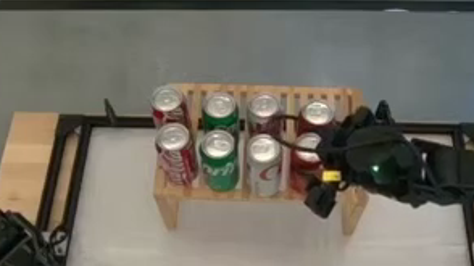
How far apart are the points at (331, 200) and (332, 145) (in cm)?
10.1
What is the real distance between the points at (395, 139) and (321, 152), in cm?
11.8
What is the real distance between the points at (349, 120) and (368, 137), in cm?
14.3
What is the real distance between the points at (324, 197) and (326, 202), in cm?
1.1
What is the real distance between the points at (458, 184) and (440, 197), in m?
0.03
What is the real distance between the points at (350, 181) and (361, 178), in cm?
3.0
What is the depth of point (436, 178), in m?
0.68
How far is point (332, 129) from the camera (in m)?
0.74
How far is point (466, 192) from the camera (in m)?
0.68
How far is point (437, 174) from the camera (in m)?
0.68
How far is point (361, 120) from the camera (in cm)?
78.8
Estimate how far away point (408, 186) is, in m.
0.68
